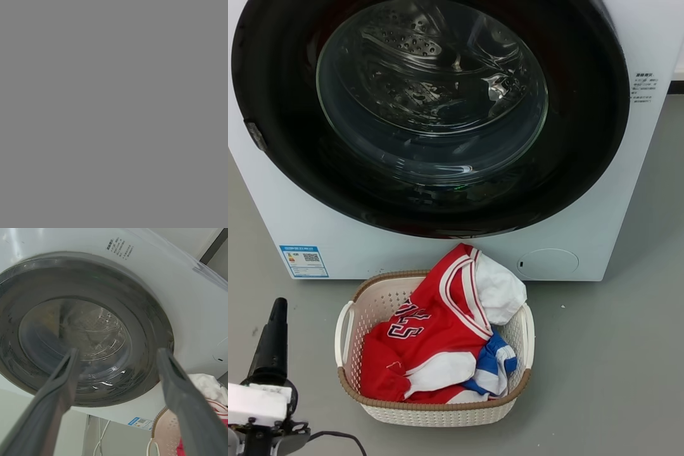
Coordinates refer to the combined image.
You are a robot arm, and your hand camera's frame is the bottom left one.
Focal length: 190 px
Tell me how far into the scene the door near column 74, row 330 sits, measured from the camera. Give it in mm.
~544 mm

Tell me how far into the scene the surface at column 115, row 361 sits, measured from the camera. Give it in mm.
~609 mm

Tell me how far into the scene the surface at column 89, row 373 sits, measured from the camera. Give it in mm.
~639 mm

Tell me how far into the scene the surface at column 96, row 275 sits, measured from the camera. Give it in mm.
~353 mm

Tell me how far into the scene the surface at column 197, row 362 sits, measured from the camera. Give it in mm.
~563 mm

Tell me how far into the scene the surface at column 78, row 288 sits, measured from the camera. Give it in mm.
~387 mm

Give the depth of the surface at column 136, row 330 relative to the camera. Give it in mm.
~455 mm

